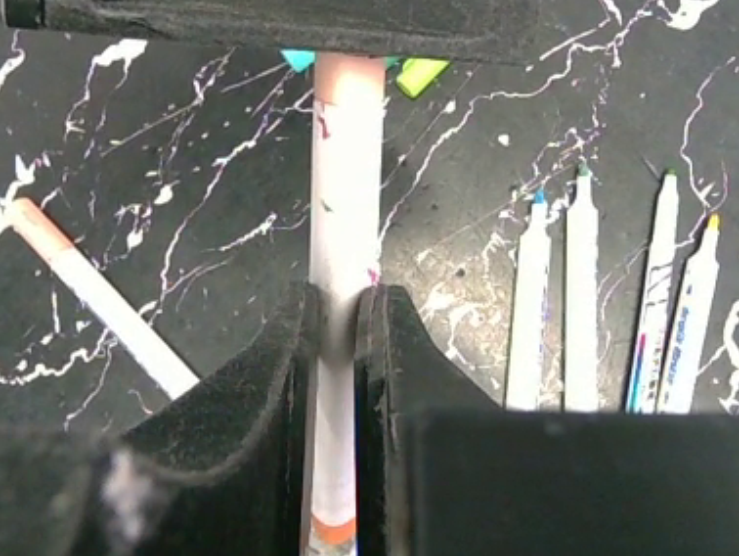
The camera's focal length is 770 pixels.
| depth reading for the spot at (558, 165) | 12.7 in. |
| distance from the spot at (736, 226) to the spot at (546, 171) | 3.3 in. |
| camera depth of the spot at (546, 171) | 12.7 in. |
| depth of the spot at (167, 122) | 12.9 in. |
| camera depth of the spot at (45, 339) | 12.8 in. |
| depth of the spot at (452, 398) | 3.5 in. |
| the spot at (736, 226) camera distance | 12.6 in. |
